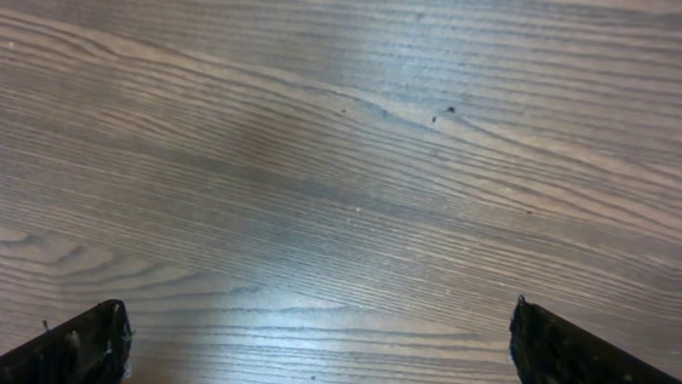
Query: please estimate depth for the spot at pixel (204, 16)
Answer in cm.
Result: The camera is 26.5 centimeters from the spot at pixel (204, 16).
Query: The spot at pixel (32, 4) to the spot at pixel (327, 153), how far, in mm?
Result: Approximately 231 millimeters.
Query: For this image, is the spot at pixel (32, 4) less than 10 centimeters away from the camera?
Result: no
